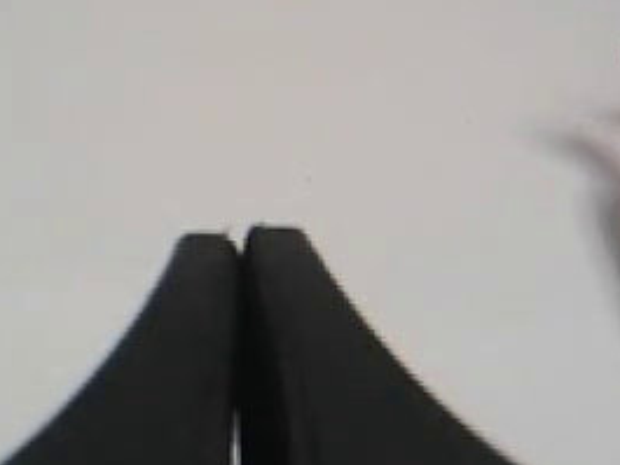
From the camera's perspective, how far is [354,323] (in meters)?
0.096

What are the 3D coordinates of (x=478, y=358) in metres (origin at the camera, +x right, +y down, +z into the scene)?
(0.056, 0.041, 0.403)

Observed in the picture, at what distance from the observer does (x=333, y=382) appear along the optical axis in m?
0.088

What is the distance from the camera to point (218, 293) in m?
0.101

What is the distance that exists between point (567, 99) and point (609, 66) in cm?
4.6

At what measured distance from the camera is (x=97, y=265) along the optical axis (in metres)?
0.414

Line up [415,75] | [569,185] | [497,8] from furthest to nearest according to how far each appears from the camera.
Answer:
[497,8]
[415,75]
[569,185]

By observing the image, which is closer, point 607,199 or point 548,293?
point 548,293

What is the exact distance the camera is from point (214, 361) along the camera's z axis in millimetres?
91

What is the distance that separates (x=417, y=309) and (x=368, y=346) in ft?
1.069

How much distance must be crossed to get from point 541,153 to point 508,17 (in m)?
0.126

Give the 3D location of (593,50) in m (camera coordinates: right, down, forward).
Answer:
(0.143, -0.092, 0.588)

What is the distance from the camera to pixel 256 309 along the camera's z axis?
100 millimetres

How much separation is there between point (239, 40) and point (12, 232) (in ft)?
0.580

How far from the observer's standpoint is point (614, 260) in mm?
454

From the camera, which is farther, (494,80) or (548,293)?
(494,80)

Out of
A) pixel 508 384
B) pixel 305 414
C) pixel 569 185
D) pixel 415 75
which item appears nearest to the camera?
pixel 305 414

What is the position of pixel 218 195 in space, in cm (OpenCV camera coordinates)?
(-3.6, -1.4, 45.5)

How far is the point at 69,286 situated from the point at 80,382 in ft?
0.147

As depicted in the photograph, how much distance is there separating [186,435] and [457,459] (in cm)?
1.8

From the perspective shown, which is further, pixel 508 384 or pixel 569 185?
pixel 569 185

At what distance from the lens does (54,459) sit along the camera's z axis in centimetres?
7.5

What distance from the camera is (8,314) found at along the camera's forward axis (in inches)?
15.32
